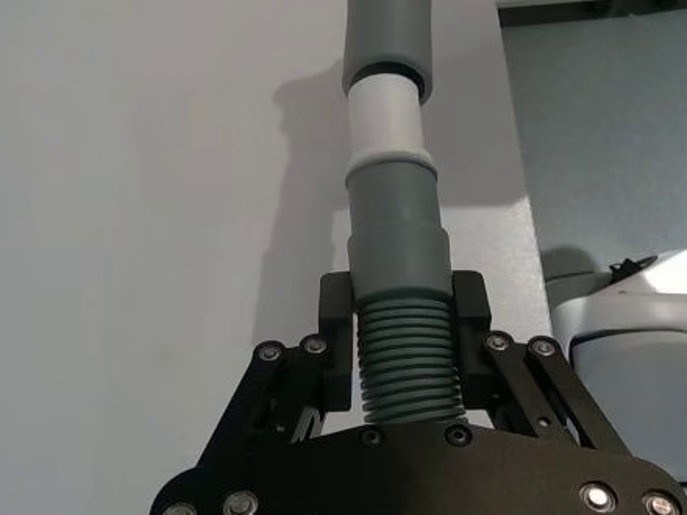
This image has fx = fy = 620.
**Question:** Depth check: is the spot at (295, 149) in front of the spot at (330, 373) from the camera's point of view?
**Answer:** No.

**Question:** Say how much deeper the spot at (647, 139) sits than the spot at (417, 166).
**Answer:** 101.1 centimetres.

**Question:** does the camera sit more than 70 centimetres from the spot at (456, 222)
**Answer:** No.

**Question:** Which is nearer to the camera, would you say: the spot at (172, 147) or the spot at (414, 372)?
**Answer:** The spot at (414, 372).

**Question:** How far apart, point to point, are the spot at (456, 222) and the spot at (330, 373)?
**Answer:** 17.2 centimetres.

